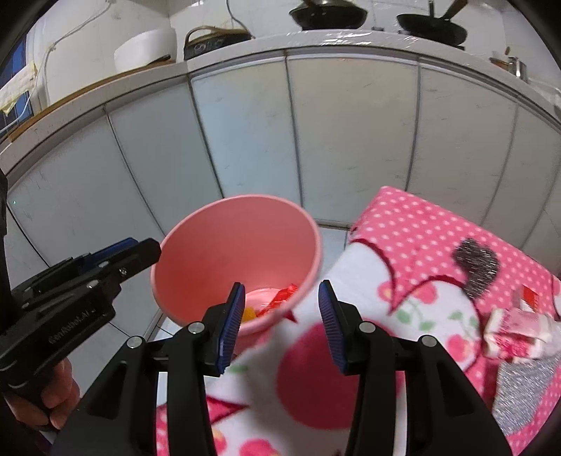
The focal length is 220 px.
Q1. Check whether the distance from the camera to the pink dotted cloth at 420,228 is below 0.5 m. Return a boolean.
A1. True

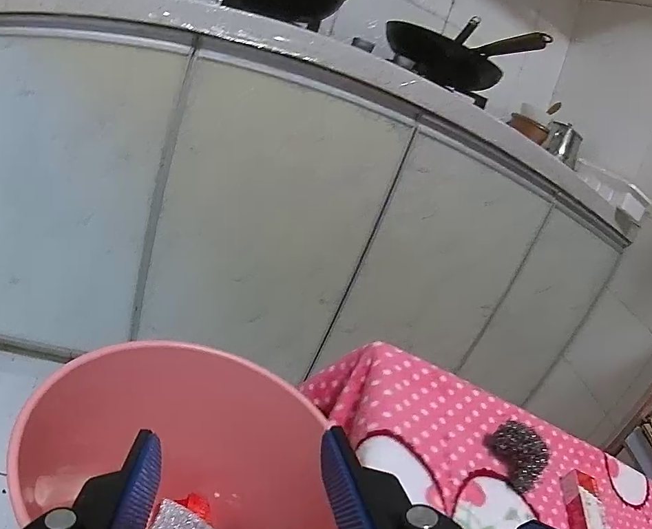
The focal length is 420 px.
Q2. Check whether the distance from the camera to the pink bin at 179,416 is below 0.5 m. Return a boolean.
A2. True

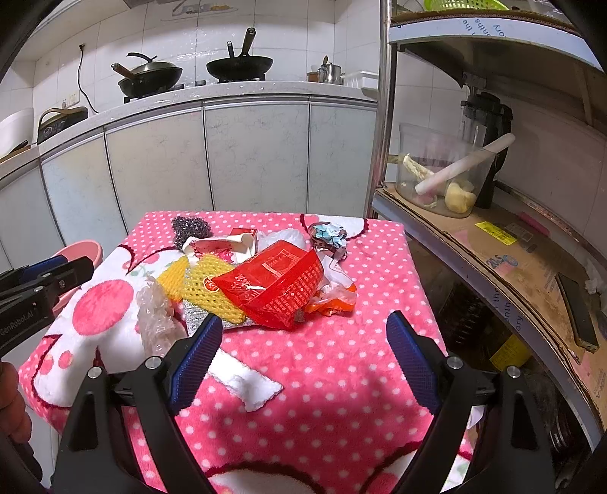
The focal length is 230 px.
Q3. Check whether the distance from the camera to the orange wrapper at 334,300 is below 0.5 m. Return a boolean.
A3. True

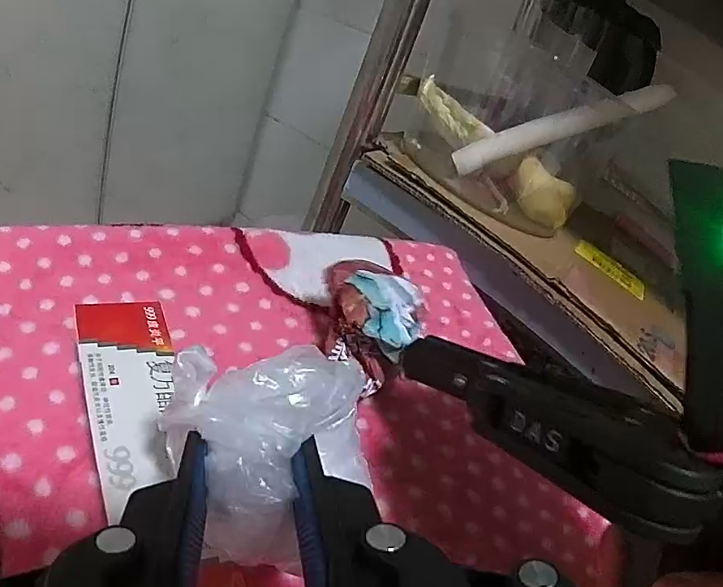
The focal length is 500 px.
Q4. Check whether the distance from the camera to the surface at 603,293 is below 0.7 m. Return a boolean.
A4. True

